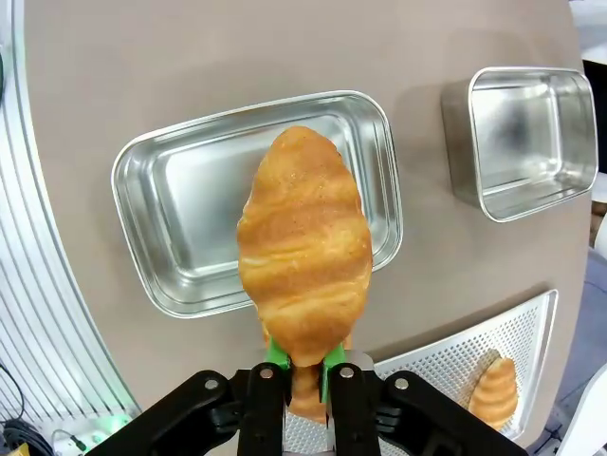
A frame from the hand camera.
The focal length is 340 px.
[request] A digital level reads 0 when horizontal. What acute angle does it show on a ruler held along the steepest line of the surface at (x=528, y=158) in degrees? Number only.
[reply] 3
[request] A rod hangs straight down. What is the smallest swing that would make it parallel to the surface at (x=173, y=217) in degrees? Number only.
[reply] 81
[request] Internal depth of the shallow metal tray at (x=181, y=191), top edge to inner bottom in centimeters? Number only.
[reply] 5.5
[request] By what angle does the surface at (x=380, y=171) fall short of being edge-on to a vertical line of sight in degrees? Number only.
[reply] 13
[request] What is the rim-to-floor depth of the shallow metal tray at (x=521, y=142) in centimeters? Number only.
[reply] 5.4
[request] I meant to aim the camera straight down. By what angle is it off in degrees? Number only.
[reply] 18
